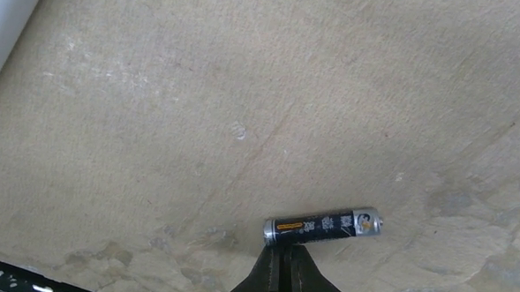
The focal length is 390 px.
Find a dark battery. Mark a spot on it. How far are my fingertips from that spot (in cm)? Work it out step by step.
Where the fingertips would meet: at (286, 247), depth ≈ 14.8 cm
Dark battery: at (348, 222), depth ≈ 13.8 cm
Ahead = object depth - fingertip depth = 13.8 - 14.8 = -1.0 cm
Right of the fingertips ≈ 2.2 cm
Down from the fingertips ≈ -1.0 cm
Distance = sqrt(ahead^2 + right^2 + down^2) = sqrt((-1.0)^2 + 2.2^2 + (-1.0)^2) = 2.6 cm
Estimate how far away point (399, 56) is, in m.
0.118
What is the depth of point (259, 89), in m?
0.124
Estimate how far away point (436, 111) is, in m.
0.125
